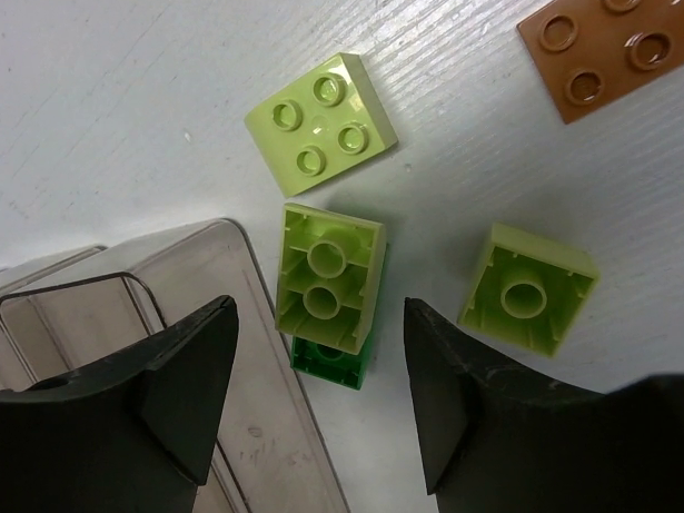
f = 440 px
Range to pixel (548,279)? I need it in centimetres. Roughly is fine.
13
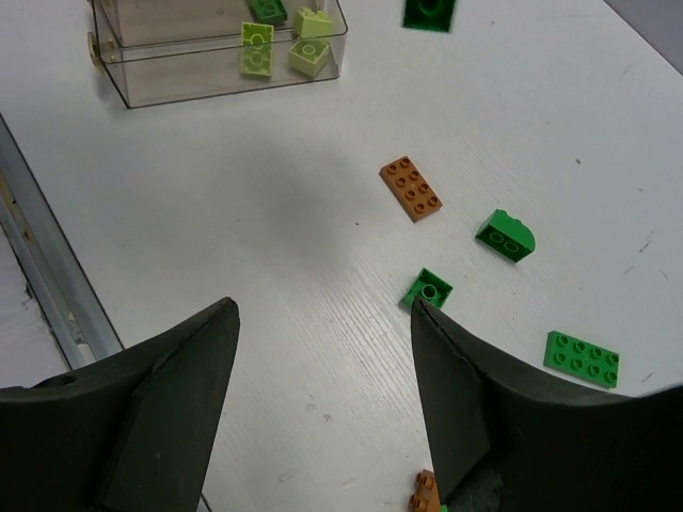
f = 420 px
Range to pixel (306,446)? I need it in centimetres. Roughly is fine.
33
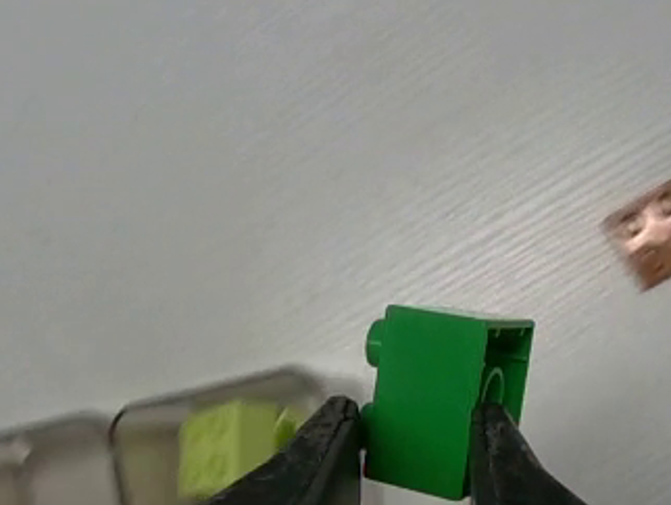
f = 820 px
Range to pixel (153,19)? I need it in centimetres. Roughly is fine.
39
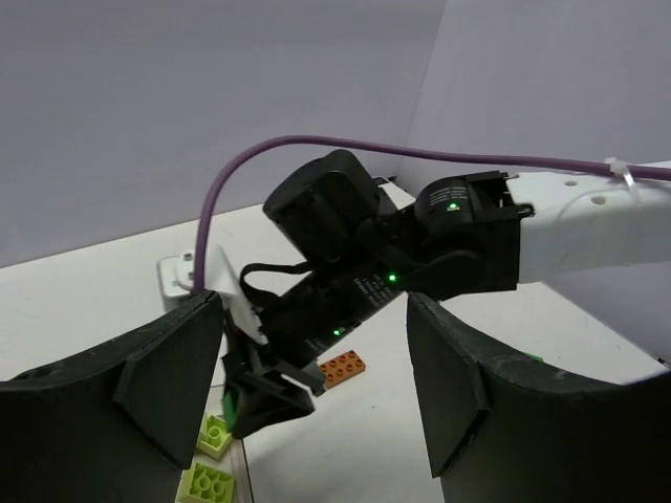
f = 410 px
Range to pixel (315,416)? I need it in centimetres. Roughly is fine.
50
